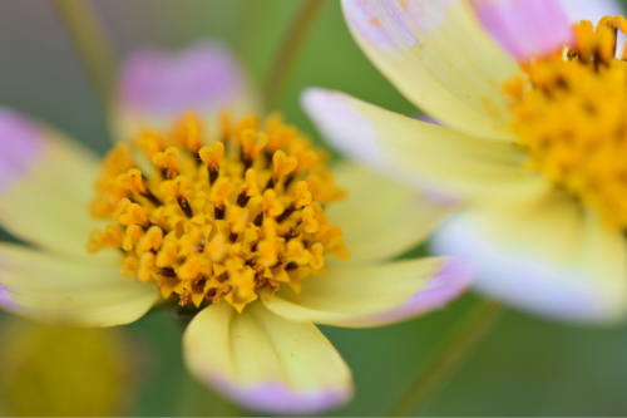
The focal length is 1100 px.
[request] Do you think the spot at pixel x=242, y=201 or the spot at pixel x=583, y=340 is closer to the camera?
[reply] the spot at pixel x=242, y=201
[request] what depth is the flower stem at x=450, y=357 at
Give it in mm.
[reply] 65 mm
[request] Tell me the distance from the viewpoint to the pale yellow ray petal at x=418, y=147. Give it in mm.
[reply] 61 mm
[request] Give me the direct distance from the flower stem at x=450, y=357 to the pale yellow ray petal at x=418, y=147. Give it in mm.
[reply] 13 mm
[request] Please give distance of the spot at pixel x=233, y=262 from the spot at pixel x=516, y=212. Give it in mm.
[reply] 17 mm
